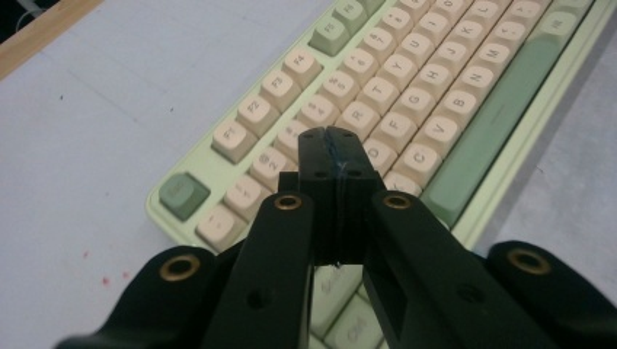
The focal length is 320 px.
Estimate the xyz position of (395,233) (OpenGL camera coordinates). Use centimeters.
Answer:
(1.9, -1.3, -6.9)

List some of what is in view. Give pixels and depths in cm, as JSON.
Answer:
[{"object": "keyboard", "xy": [450, 66], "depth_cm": 16.9}]

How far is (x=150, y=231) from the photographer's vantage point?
0.187 meters

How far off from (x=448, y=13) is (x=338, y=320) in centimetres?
17.6

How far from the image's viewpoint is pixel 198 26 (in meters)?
0.265

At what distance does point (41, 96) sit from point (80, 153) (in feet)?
0.274

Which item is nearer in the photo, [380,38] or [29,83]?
[380,38]

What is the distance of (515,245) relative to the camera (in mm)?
66

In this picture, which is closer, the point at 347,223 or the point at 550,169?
the point at 347,223

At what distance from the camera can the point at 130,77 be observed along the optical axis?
25.1 centimetres

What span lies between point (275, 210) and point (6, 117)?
30.0 cm

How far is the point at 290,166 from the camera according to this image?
155 millimetres

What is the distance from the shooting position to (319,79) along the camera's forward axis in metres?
0.178

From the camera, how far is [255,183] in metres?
0.149

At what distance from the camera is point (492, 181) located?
0.145 metres

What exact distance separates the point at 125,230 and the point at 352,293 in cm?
14.3

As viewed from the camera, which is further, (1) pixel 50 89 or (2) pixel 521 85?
(1) pixel 50 89

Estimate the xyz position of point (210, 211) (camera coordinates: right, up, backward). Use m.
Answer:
(-0.045, -0.017, -0.146)
